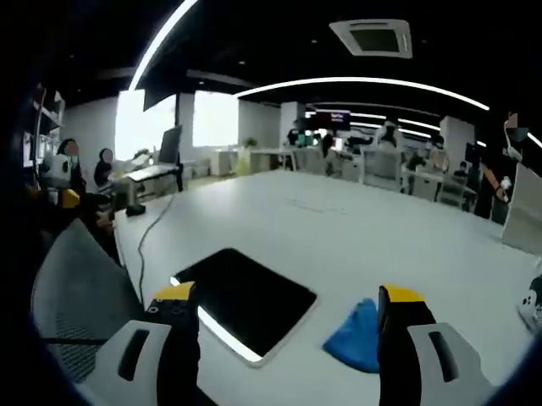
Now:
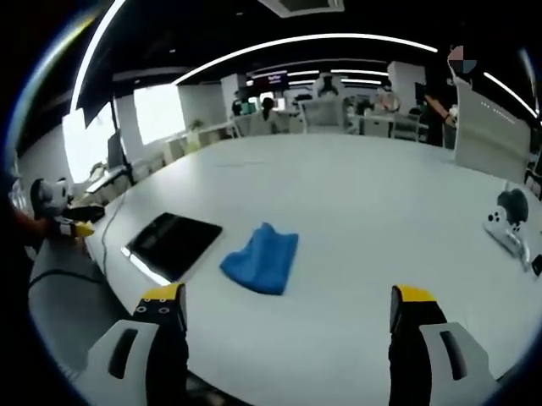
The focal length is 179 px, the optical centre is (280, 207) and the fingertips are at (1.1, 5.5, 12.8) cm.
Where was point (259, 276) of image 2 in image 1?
[368, 355]
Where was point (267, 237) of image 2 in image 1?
[374, 316]
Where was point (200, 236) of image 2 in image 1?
[289, 299]
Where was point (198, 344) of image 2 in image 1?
out of view
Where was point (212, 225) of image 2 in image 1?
[304, 288]
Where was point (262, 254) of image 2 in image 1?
[371, 334]
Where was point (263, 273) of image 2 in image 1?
[372, 354]
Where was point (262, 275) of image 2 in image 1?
[371, 356]
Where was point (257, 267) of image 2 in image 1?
[366, 347]
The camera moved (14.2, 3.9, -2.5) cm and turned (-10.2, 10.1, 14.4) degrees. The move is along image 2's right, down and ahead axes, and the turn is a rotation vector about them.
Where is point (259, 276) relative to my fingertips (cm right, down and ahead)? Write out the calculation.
Same point in image 1: (368, 355)
Lens distortion: too large to triangulate
Depth: about 21.0 cm
Right of the camera: about -2.6 cm
Down from the camera: about 8.6 cm
From the fingertips = (right, down, depth) - fingertips = (-2.6, 8.6, 21.0) - (1.1, 5.5, 12.8) = (-3.7, 3.1, 8.2) cm
Between the fingers? no
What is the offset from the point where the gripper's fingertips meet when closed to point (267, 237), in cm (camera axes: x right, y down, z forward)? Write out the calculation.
Same point in image 1: (374, 316)
Lens distortion: too large to triangulate
Depth: about 25.8 cm
Right of the camera = (x - centre x) * depth / focal length = (267 - 280) * 25.8 / 179 = -1.9 cm
Down from the camera = (y - centre y) * depth / focal length = (237 - 207) * 25.8 / 179 = 4.3 cm
From the fingertips = (right, down, depth) - fingertips = (-1.9, 4.3, 25.8) - (1.1, 5.5, 12.8) = (-3.0, -1.2, 13.0) cm
Between the fingers? no
